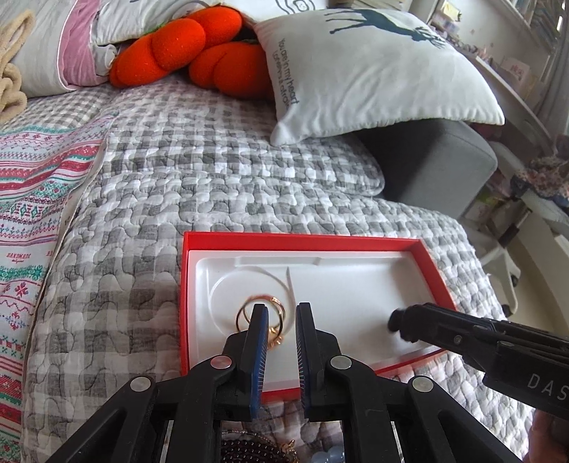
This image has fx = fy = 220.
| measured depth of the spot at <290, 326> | 14.7 cm. |
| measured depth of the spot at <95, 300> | 15.0 cm. |
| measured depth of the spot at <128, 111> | 36.5 cm. |
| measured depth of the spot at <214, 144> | 34.1 cm. |
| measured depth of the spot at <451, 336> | 11.2 cm. |
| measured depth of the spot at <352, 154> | 43.6 cm. |
